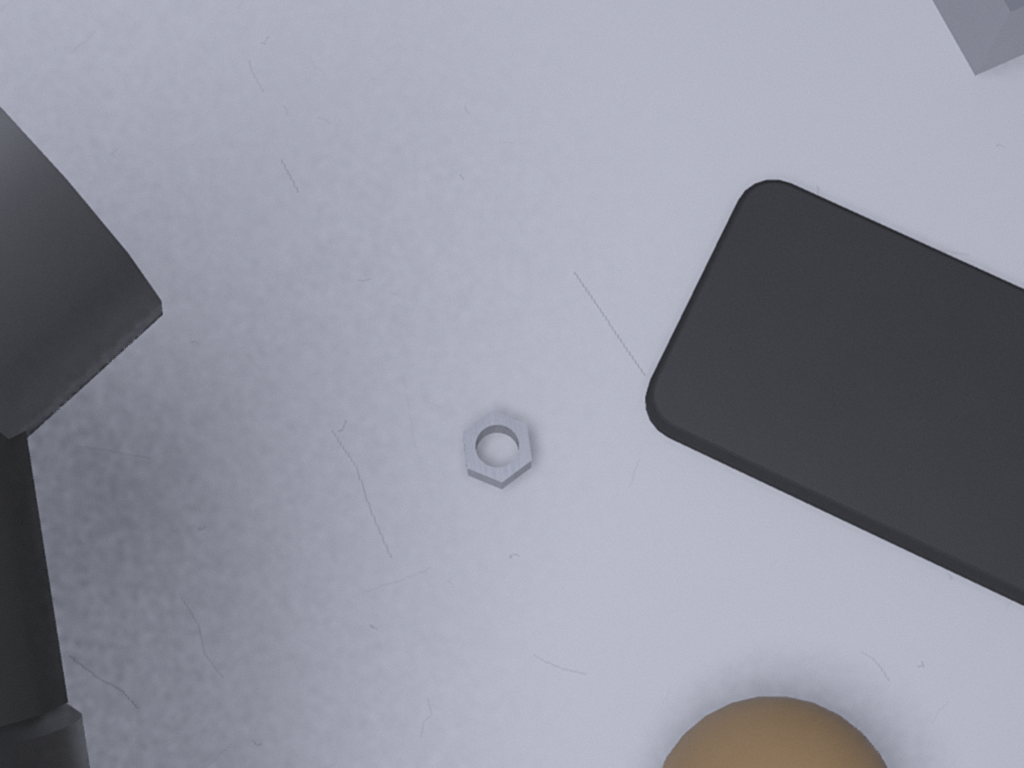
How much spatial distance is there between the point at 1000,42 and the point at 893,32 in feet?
0.104

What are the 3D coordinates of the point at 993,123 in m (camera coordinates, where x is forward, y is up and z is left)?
(0.529, 0.068, -0.126)

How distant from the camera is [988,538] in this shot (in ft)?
1.614

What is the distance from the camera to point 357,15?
53.6 centimetres

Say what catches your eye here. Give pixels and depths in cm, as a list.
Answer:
- nut (491, 427): 50.0 cm

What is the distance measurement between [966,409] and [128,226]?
0.715 ft

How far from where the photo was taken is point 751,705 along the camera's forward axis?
450 millimetres

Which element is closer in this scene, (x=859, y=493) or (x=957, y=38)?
(x=859, y=493)

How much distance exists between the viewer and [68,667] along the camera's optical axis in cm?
49.1

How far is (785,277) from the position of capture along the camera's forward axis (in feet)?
1.670

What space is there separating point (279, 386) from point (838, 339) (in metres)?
0.141

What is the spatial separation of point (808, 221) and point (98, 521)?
194 mm

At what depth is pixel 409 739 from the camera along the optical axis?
0.487 m

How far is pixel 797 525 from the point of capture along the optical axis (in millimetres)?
501

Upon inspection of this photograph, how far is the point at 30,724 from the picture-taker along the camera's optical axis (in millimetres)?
321

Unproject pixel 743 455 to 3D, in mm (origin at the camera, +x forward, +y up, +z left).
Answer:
(497, -18, -57)

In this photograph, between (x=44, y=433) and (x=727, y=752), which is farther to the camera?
(x=44, y=433)
